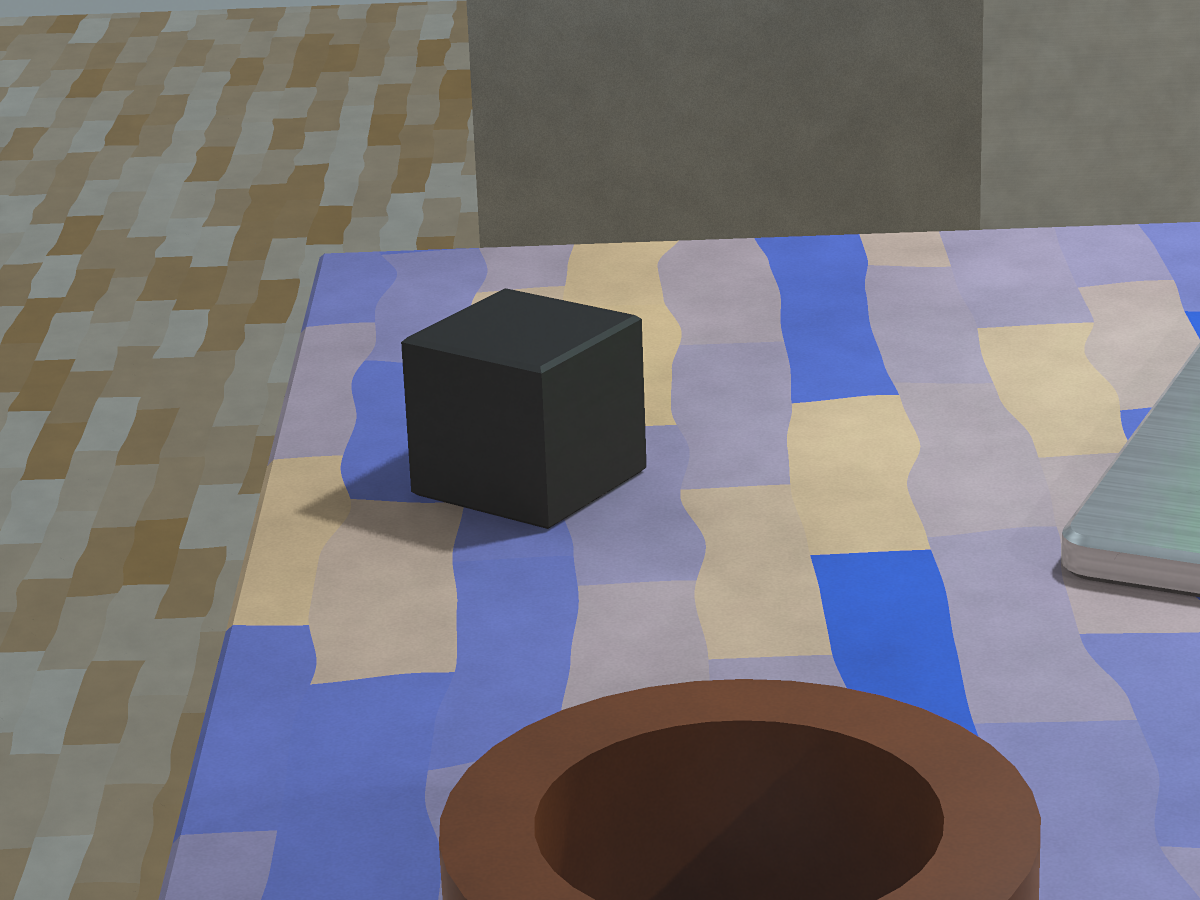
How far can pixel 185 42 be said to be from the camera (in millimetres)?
4885

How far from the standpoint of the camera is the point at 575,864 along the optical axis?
57.4 centimetres

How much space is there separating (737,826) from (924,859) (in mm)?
44

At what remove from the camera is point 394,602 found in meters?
0.746

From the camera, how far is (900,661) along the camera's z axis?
70.6cm

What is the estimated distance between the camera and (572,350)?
0.776m

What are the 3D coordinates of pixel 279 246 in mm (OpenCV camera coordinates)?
(-425, -270, 3898)

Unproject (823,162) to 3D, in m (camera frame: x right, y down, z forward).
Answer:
(0.204, -0.262, 2.681)

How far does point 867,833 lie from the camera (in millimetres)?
578

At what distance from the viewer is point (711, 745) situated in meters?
0.583

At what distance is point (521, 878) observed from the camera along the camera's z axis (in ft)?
1.734

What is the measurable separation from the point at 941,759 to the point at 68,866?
6.461 ft

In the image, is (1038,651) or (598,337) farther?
(598,337)

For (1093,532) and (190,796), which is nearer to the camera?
(190,796)

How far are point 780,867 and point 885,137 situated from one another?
2.123 meters

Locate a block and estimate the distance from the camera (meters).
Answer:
(525,406), 0.772 meters

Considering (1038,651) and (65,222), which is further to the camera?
(65,222)

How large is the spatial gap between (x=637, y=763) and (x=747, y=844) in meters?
0.031
